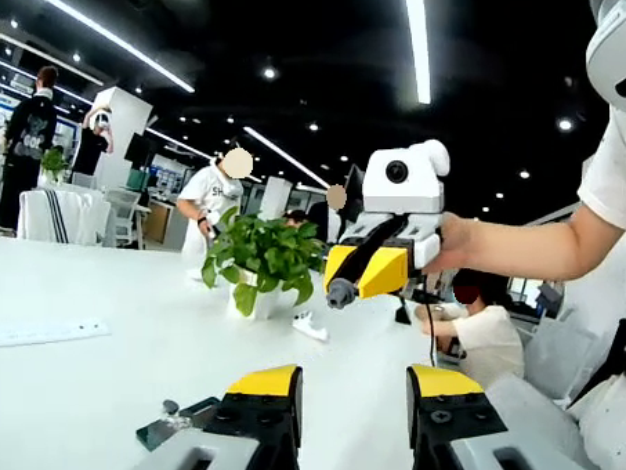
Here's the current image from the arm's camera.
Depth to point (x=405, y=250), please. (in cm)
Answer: 19.9 centimeters
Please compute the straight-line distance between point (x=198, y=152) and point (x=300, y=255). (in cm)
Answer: 585.4 centimeters
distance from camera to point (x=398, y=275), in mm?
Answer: 195 millimeters
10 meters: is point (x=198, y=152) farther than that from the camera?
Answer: no
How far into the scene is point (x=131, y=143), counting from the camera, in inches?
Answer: 127.2 inches
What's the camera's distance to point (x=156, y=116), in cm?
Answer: 514.6 centimeters
